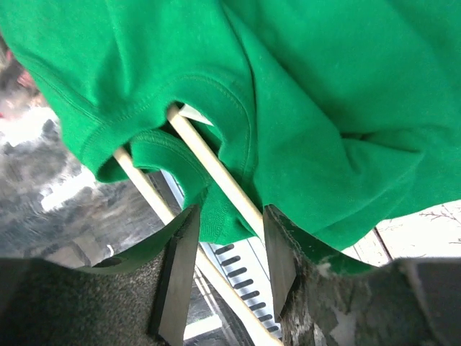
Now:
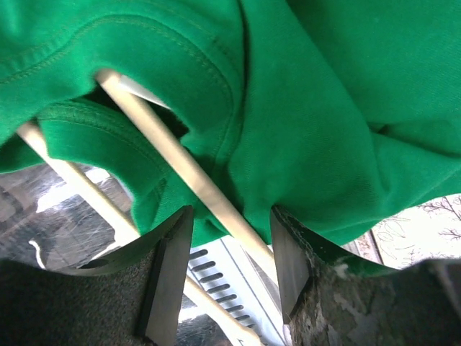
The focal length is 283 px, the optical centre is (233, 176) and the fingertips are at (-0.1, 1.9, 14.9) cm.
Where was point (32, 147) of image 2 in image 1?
[121, 166]
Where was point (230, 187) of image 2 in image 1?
[255, 194]
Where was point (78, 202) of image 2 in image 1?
[147, 212]
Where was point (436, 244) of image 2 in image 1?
[445, 251]
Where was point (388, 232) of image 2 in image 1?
[398, 241]
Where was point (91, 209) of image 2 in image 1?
[154, 218]
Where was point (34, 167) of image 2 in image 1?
[119, 186]
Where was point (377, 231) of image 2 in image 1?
[387, 239]
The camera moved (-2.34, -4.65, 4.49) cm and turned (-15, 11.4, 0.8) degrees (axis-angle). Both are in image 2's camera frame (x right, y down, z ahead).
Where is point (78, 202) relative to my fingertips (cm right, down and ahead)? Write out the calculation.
In image 1: (147, 212)
Lens distortion: small
Corrected for the turn = (147, 212) rotated by (15, -11.4, -0.8) degrees = (80, 139)
Parallax in y = 139 - 202 = -63 px
Pixels from centre = 139 - 176 = -37 px
Depth = (focal length * move down - pixels from centre * move ahead) / parallax = (283 * (-4.65) - (-37) * 4.49) / (-63) = (-1315.95 - (-166.13)) / (-63) = -1149.82 / (-63) = 18.3 cm
Right of the camera = (x - centre x) * depth / focal length = (78 - 233) * 18.3 / 283 = -10.0 cm
Down from the camera = (y - centre y) * depth / focal length = (202 - 176) * 18.3 / 283 = 1.7 cm
Offset = (right, down, depth) - fingertips = (-10.0, 1.7, 18.3) - (-0.1, 1.9, 14.9) = (-9.9, -0.2, 3.4) cm
Between the fingers? no
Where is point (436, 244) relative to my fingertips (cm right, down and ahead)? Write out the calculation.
In image 1: (445, 251)
Lens distortion: small
Corrected for the turn = (445, 251) rotated by (15, -11.4, -0.8) degrees = (363, 169)
Parallax in y = 169 - 244 = -75 px
Pixels from centre = 169 - 176 = -7 px
Depth = (focal length * move down - pixels from centre * move ahead) / parallax = (283 * (-4.65) - (-7) * 4.49) / (-75) = (-1315.95 - (-31.43)) / (-75) = -1284.52 / (-75) = 17.1 cm
Right of the camera ≈ 12.4 cm
Down from the camera ≈ 4.2 cm
Offset = (right, down, depth) - fingertips = (12.4, 4.2, 17.1) - (-0.1, 1.9, 14.9) = (12.5, 2.3, 2.2) cm
Between the fingers? no
